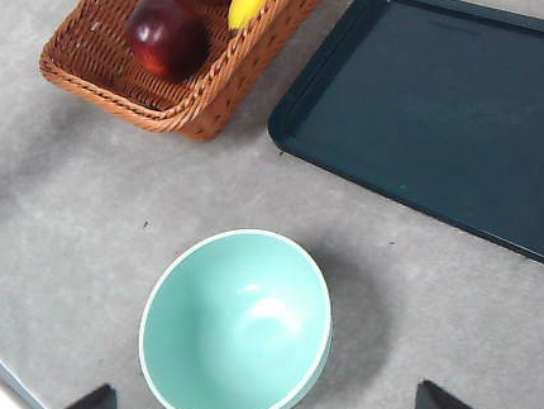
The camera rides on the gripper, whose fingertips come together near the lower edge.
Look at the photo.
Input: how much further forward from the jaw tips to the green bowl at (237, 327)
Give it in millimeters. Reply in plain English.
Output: The approach depth from the fingertips to the green bowl at (237, 327) is about 239 millimeters.
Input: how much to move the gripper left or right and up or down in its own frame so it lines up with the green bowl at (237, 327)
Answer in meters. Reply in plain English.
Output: The sideways and vertical offset from the gripper's axis to the green bowl at (237, 327) is 0.020 meters to the left and 0.107 meters down.
